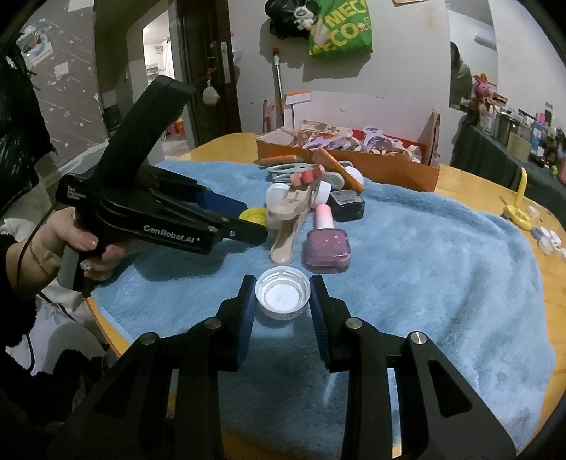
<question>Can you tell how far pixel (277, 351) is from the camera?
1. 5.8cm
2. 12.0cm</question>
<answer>2</answer>
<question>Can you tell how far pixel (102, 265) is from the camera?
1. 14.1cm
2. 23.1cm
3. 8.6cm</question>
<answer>1</answer>
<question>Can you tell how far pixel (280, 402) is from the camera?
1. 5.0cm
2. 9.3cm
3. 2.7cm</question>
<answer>2</answer>
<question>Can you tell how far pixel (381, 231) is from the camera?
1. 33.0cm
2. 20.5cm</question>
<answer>2</answer>
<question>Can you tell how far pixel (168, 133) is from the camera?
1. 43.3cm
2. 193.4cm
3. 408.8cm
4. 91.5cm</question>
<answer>3</answer>
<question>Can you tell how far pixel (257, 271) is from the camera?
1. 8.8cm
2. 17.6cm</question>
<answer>2</answer>
